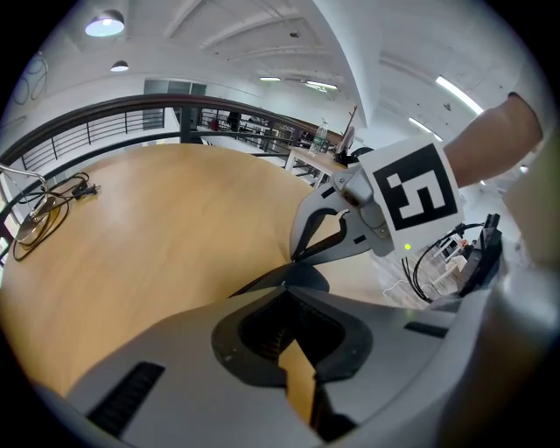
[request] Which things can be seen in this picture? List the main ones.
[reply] Grippers, wooden table, square marker, cables, railing, ceiling lights, a person's arm
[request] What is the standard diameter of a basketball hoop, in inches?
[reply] 18 inches
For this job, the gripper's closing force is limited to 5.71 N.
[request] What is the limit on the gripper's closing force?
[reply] 5.71 N
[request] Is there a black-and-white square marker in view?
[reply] Yes, there is.
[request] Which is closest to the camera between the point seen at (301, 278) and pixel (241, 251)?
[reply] point seen at (301, 278)
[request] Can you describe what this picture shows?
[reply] A fisheye view over a wooden table shows a grey gripper in front, a second gripper with a square marker beside a person's arm, and a bright room with railings behind.
